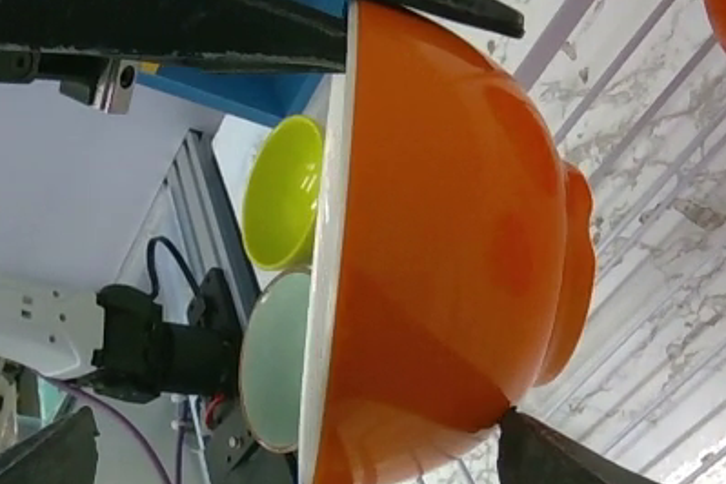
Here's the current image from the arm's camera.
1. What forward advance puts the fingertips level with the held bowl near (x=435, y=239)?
About 0.7 cm along the axis.
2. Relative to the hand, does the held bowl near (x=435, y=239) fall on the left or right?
From what I can see, right.
